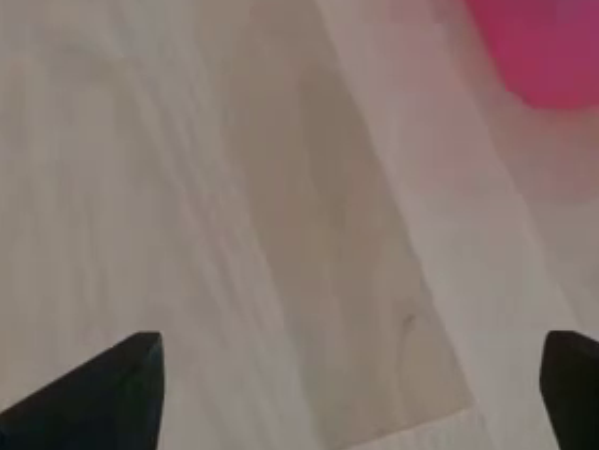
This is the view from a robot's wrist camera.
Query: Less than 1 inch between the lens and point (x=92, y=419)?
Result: No.
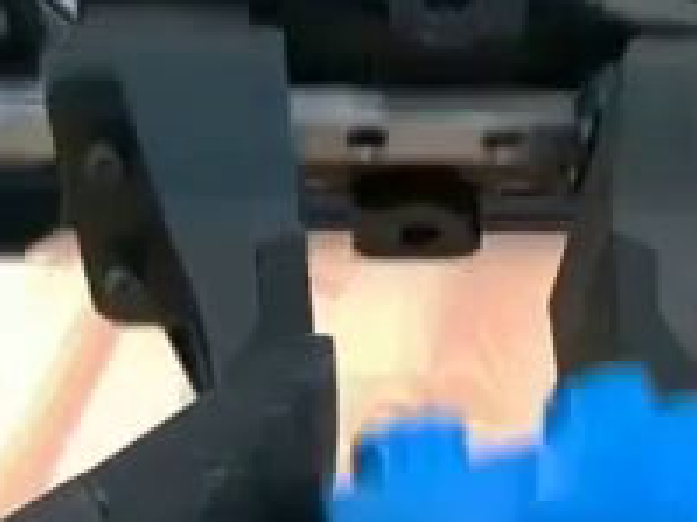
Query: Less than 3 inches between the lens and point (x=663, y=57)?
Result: No.
